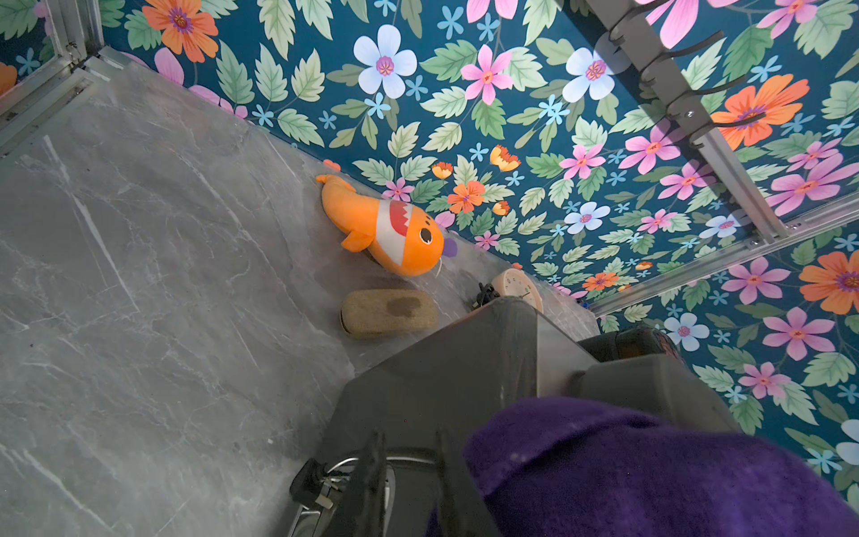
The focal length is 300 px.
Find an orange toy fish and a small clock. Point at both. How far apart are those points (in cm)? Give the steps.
Orange toy fish: at (389, 228), depth ≈ 43.0 cm
Small clock: at (511, 282), depth ≈ 64.6 cm
Difference in the image plane ≈ 25.8 cm
Depth difference = 64.6 − 43.0 = 21.6 cm
Distance = √(difference in the image plane² + depth difference²) = √(25.8² + 21.6²) = 33.6 cm
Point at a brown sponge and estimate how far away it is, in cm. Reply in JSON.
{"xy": [377, 312], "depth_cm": 41.1}
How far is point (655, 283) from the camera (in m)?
0.809
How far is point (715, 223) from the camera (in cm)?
65.1
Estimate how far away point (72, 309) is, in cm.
26.9
